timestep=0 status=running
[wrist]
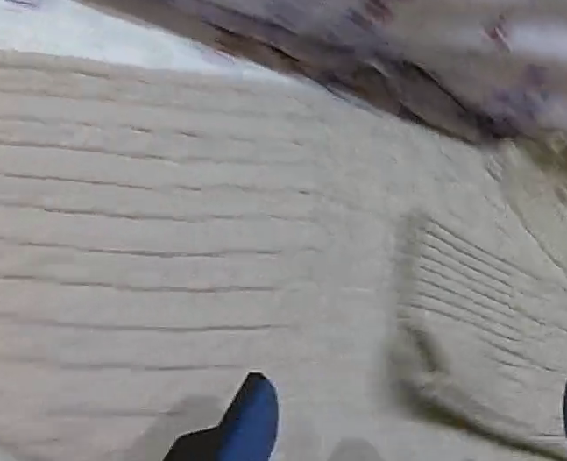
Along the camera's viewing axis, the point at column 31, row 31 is 19.5cm out.
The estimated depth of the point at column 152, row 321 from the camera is 14.7cm.
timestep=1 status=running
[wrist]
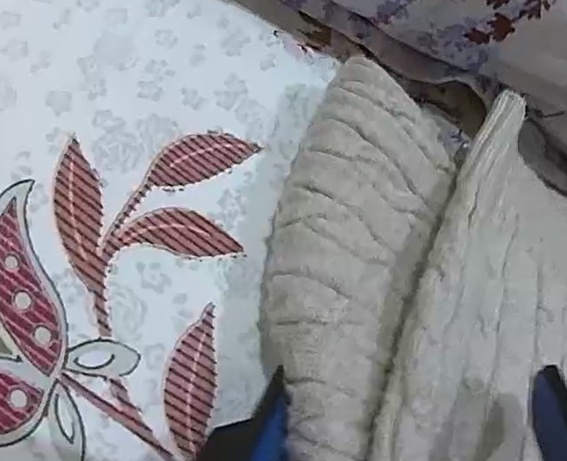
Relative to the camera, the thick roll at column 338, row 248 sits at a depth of 13.2cm.
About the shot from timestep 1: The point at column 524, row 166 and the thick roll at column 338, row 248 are 11.7cm apart.
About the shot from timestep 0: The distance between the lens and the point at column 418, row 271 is 19.6cm.
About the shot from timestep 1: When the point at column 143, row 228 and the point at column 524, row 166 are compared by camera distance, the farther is the point at column 524, row 166.
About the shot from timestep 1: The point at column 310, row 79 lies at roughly 18.5cm from the camera.
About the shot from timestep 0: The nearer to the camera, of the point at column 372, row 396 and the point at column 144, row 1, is the point at column 372, row 396.
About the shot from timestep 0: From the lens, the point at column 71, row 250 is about 14.9cm away.
